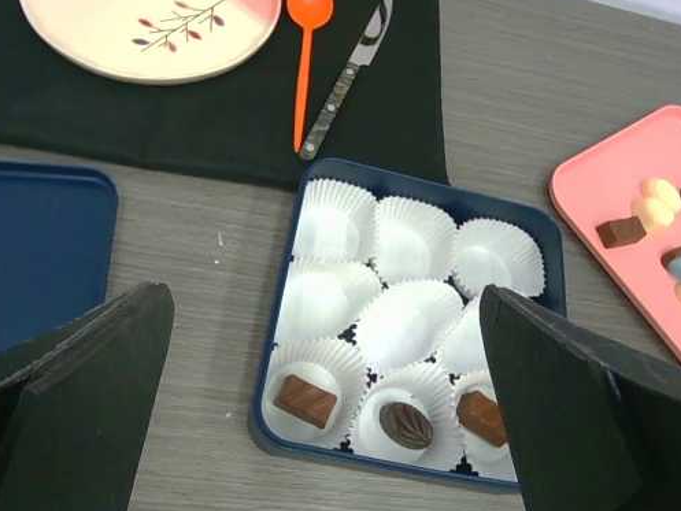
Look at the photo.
Input: Give the depth of pixel (418, 204) relative to the camera.
a: 0.720 m
b: 1.349 m
c: 0.385 m
Output: c
Input: Camera distance of pixel (476, 434)?
a: 0.347 m
b: 0.672 m
c: 1.301 m
d: 2.520 m
Output: a
Input: Need to know the nearer one: pixel (651, 213) or pixel (350, 441).
a: pixel (651, 213)
b: pixel (350, 441)
Output: b
Input: How far is pixel (614, 430) located from pixel (137, 118)?
a: 0.060 m
b: 0.112 m
c: 0.381 m
d: 0.206 m
Output: c
Input: Going by depth from the camera, is pixel (614, 430) the nearer one relative to pixel (450, 447)?
a: Yes
b: No
Output: a
Input: How far does the camera sit from pixel (137, 118)?
a: 0.387 m
b: 0.836 m
c: 1.808 m
d: 3.906 m
Output: a
